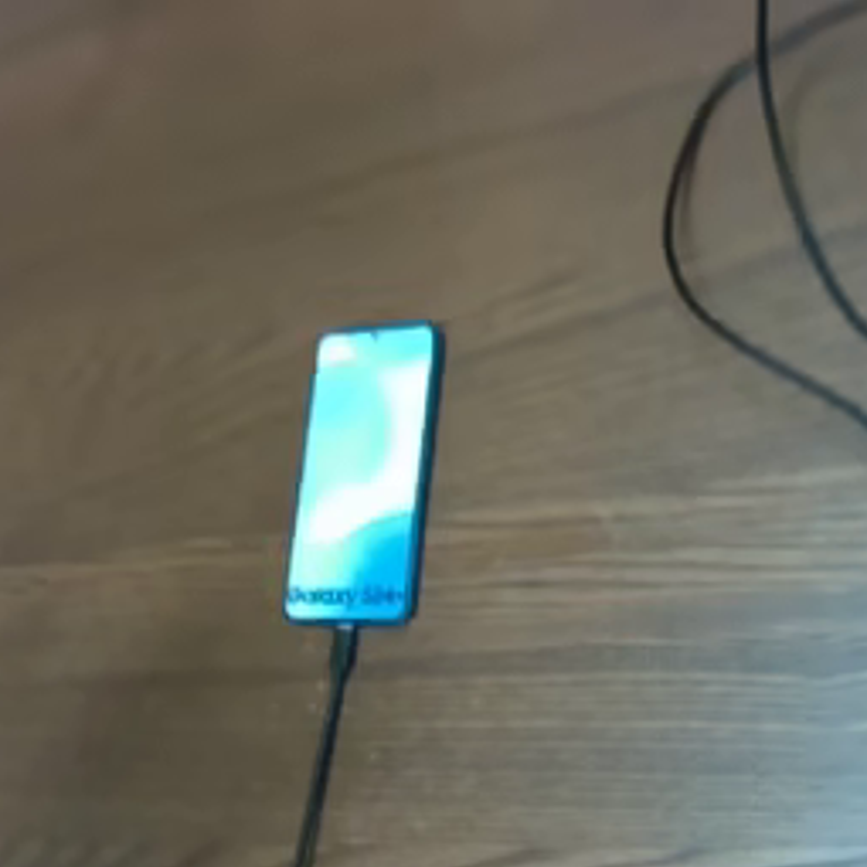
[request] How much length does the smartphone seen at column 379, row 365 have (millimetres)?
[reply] 157 millimetres
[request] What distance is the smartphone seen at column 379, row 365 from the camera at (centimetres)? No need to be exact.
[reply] 58 centimetres
